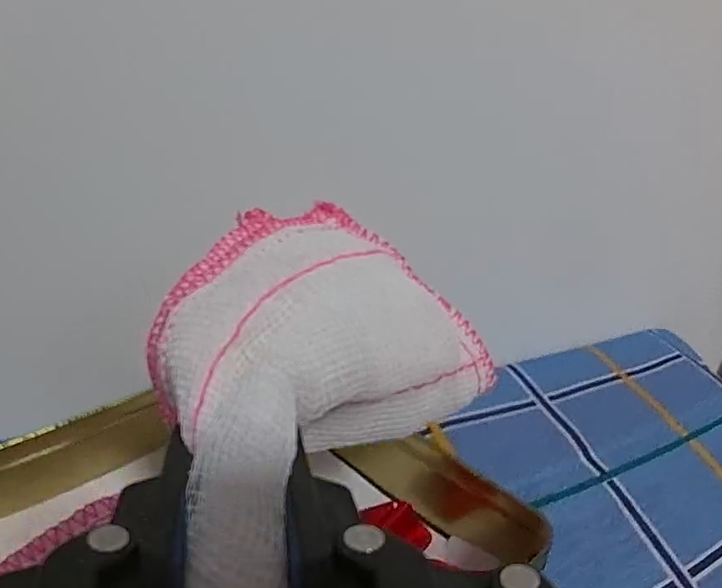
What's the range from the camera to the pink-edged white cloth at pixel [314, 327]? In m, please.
Roughly 0.124 m.

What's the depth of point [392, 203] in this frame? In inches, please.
Roughly 11.8 in.

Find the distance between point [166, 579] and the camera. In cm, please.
Roughly 6.7 cm.

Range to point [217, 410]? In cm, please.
Roughly 10.3 cm.

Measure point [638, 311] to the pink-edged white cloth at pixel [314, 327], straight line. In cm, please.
Roughly 38.4 cm.

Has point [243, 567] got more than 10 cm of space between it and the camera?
No.

